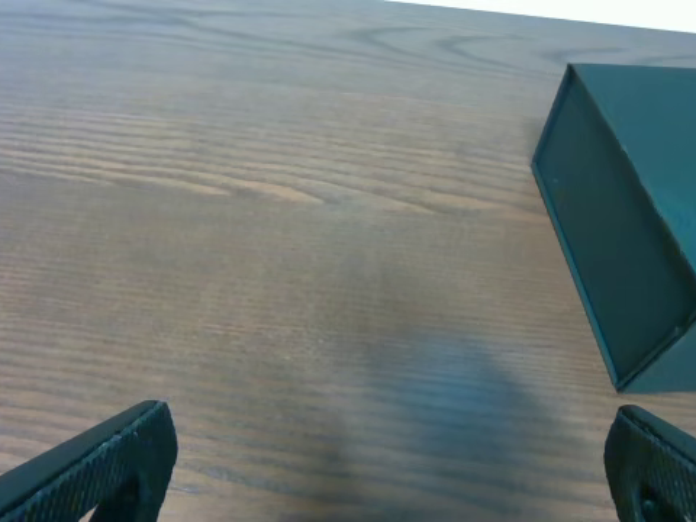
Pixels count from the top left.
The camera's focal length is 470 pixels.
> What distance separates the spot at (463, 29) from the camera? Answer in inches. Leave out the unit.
19.5
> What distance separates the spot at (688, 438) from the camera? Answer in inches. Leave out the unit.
2.9
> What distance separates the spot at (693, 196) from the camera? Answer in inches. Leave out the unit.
8.0
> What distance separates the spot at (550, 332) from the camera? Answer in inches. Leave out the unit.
9.8
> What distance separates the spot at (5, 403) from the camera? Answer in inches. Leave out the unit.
8.8
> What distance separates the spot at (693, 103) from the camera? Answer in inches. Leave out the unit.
9.9
